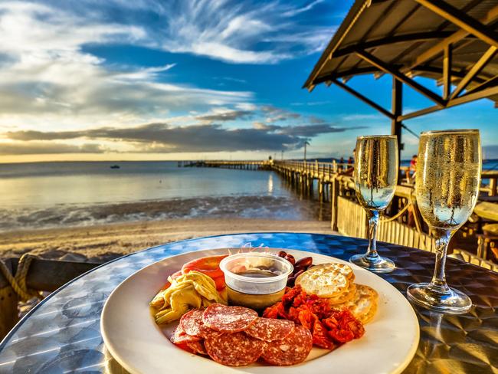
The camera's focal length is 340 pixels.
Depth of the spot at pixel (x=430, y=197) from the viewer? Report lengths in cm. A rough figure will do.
35 cm
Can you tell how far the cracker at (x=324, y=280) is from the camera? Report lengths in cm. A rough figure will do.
34 cm
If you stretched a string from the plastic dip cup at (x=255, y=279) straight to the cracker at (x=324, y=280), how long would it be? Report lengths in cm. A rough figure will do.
7 cm
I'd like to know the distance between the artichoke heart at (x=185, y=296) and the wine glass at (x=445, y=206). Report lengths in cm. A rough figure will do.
28 cm
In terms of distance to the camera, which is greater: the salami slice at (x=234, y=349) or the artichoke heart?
The artichoke heart
